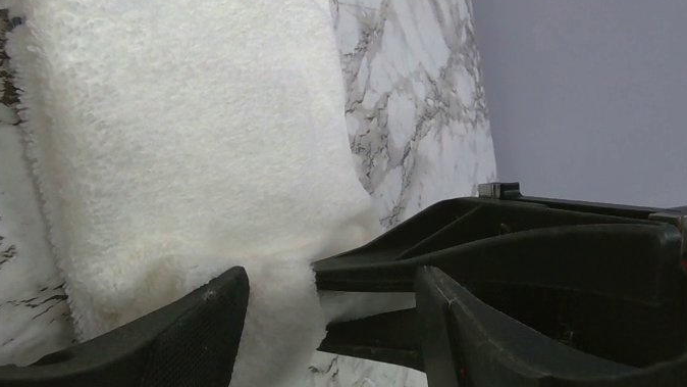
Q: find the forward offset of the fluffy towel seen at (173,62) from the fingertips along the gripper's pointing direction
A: 4.7 cm.
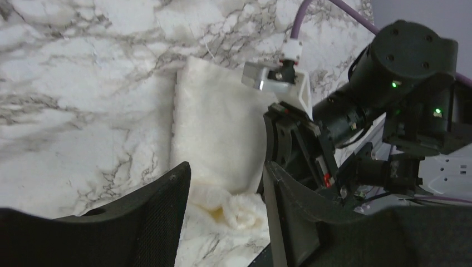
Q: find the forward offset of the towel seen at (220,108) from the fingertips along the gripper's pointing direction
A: 13.9 cm.
